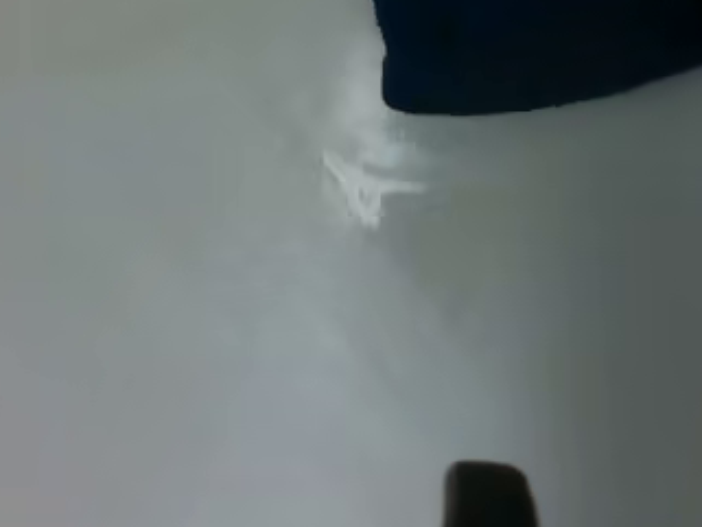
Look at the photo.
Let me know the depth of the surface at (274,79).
Depth: 38.0 cm.
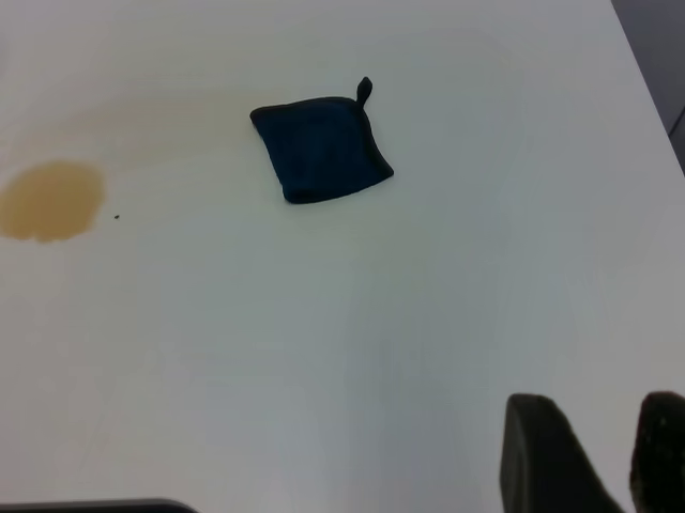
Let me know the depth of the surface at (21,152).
Depth: 62.1 cm.
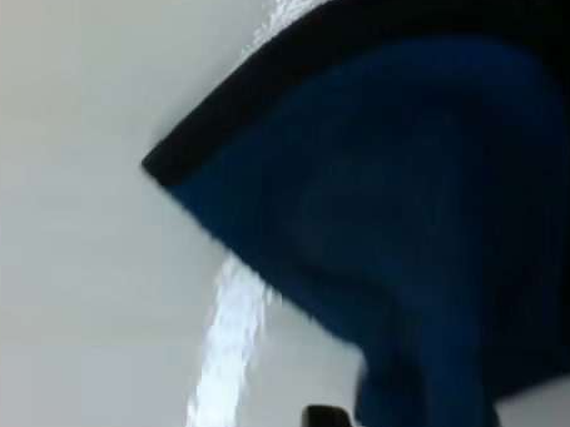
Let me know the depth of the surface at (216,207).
Depth: 21.1 cm.
